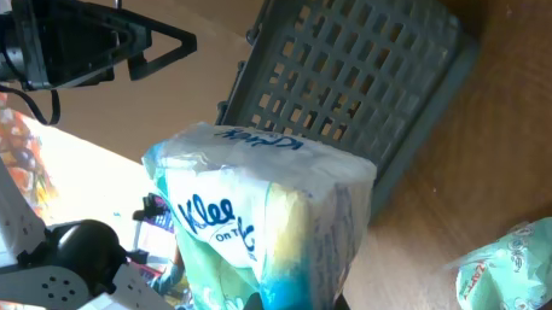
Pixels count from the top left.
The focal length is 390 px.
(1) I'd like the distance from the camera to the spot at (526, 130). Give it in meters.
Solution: ~0.380 m
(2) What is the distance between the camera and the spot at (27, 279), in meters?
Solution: ~0.414 m
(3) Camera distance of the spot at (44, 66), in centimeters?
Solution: ~28.3 cm
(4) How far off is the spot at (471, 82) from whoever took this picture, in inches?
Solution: ~20.1 in
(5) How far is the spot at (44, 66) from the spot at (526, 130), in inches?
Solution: ~16.8 in
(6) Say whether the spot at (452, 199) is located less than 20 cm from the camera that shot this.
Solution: no
